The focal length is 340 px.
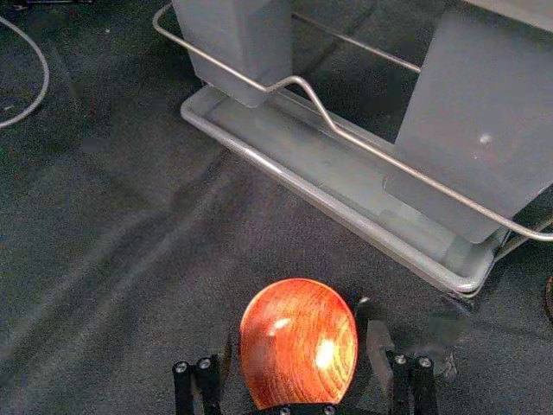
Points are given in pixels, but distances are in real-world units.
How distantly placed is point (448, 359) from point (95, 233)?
0.229 m

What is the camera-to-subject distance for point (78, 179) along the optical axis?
0.251 metres

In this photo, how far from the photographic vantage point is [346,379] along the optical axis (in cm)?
16.2

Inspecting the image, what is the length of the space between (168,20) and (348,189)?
258 millimetres

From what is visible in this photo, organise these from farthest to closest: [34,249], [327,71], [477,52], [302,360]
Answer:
[327,71], [34,249], [302,360], [477,52]

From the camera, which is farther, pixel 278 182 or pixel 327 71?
pixel 327 71

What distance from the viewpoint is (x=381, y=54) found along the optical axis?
183 millimetres

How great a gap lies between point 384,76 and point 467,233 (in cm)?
17.5

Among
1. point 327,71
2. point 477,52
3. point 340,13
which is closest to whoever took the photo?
point 477,52

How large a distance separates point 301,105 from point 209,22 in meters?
0.101

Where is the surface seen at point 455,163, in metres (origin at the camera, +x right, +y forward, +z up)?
(0.074, 0.139, 0.018)

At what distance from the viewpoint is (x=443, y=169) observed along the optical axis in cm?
14.5

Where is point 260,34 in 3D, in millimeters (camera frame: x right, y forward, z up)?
(-8, 182, 94)

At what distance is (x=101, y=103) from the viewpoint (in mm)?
290

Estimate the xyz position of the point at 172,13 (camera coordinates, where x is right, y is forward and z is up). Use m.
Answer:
(-0.104, 0.338, 0.196)

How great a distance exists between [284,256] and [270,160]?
0.214 feet

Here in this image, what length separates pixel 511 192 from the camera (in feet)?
0.426

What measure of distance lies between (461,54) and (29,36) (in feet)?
1.327

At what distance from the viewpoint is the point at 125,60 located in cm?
31.6

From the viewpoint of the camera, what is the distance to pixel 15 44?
0.331 meters

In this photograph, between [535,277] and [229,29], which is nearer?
[229,29]

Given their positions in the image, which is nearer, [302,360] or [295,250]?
[302,360]

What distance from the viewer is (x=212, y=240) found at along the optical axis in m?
0.222
